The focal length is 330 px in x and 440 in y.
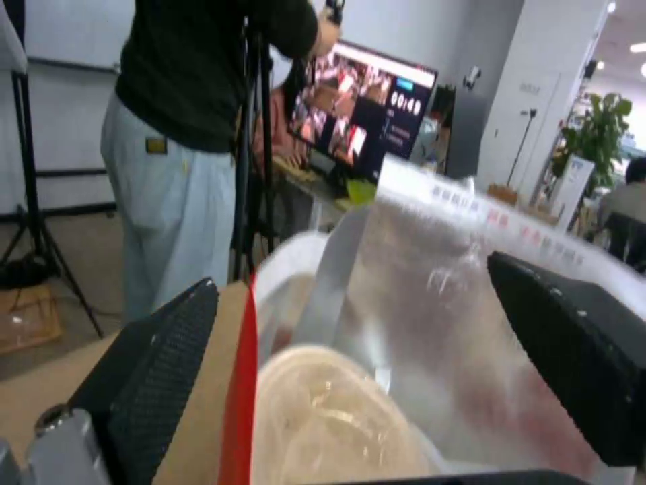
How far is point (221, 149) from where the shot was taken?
827 millimetres

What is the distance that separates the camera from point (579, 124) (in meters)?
4.196

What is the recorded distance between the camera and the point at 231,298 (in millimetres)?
621

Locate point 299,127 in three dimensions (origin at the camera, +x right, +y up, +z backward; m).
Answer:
(-0.095, 0.381, -1.412)

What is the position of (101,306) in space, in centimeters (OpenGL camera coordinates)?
(-117.5, -24.6, -172.7)

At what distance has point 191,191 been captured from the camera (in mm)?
796

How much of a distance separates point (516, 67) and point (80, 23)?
4.828 metres

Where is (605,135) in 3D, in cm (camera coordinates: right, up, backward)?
(351.0, 101.7, -399.5)

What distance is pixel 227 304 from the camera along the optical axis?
23.77 inches

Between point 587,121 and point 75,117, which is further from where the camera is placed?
point 587,121

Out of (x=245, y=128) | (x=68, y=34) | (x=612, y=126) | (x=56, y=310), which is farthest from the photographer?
(x=612, y=126)

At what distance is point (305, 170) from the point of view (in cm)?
144.5

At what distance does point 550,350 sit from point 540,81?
17.330 ft

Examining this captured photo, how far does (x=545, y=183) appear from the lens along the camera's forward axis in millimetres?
4315

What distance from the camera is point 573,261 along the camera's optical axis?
0.870 ft

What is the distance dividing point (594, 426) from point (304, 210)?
1.381 m

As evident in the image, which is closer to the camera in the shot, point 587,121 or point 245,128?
point 245,128

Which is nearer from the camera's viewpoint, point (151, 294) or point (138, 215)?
point (138, 215)

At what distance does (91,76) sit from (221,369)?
228.1 centimetres

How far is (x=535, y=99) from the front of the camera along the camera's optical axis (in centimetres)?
429.9

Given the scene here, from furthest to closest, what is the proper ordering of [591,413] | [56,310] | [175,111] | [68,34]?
[68,34] > [56,310] > [175,111] > [591,413]

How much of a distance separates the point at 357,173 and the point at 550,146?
13.799 feet

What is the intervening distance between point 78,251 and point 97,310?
486mm
